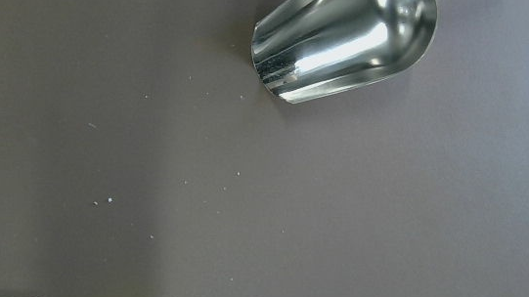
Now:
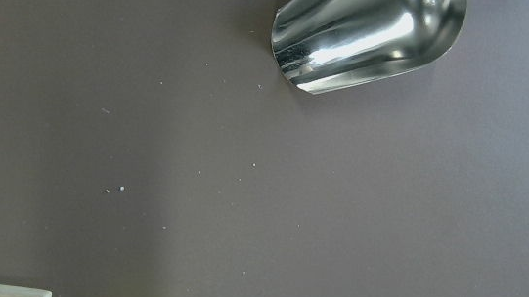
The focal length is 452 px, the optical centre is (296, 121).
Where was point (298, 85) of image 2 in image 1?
[279, 95]
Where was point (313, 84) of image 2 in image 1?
[293, 94]
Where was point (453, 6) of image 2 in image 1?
[424, 15]
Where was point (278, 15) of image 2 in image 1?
[257, 28]
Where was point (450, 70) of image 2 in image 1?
[426, 77]
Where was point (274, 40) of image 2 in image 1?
[254, 52]
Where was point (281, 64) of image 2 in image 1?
[262, 75]
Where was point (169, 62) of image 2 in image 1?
[153, 75]
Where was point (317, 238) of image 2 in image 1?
[302, 244]
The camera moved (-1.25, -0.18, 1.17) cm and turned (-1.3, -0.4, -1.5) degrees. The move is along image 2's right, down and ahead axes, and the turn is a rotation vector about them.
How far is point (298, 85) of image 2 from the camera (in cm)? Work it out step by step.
Match in image 1: (279, 95)
Lens distortion: small
Without the rotation = (279, 95) rotated by (1.3, 0.4, 1.5) degrees = (283, 84)
Shift in x = 283 − 298 = -15 px
Pixels from centre = 283 − 296 = -13 px
Depth = (focal length × move right − pixels from centre × move ahead) / shift = (452 × (-1.25) − (-13) × 1.17) / (-15) = (-565 − (-15.21)) / (-15) = -549.79 / (-15) = 36.7 cm
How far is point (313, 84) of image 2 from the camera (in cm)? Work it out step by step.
Match in image 1: (293, 94)
Lens distortion: small
Without the rotation = (293, 94) rotated by (1.3, 0.4, 1.5) degrees = (297, 84)
Shift in x = 297 − 313 = -16 px
Pixels from centre = 297 − 296 = 1 px
Depth = (focal length × move right − pixels from centre × move ahead) / shift = (452 × (-1.25) − 1 × 1.17) / (-16) = (-565 − 1.17) / (-16) = -566.17 / (-16) = 35.4 cm
